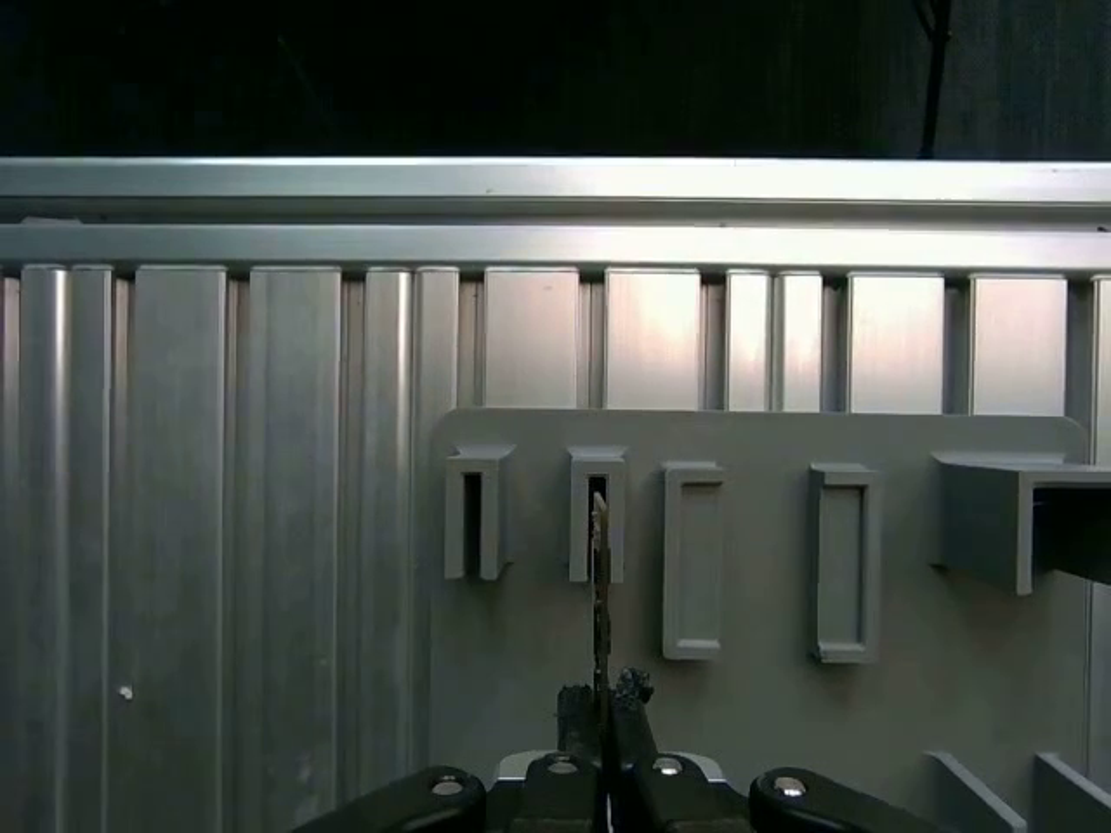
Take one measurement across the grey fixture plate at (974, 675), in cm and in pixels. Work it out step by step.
True size ~ 20.9 cm
Edge pixels: (431, 606), (1088, 616)
Size in pixels = sqrt((1088 - 431)**2 + (616 - 606)**2) = 657 px
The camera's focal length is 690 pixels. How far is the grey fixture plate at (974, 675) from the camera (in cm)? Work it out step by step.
Distance = focal length * true size / size in pixels = 690 * 20.9 / 657 = 21.9 cm
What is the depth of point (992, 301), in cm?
22.1
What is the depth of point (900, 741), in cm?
21.7
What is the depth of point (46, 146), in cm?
106.9
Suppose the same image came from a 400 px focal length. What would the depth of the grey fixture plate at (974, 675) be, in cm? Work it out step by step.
Distance = focal length * true size / size in pixels = 400 * 20.9 / 657 = 12.7 cm
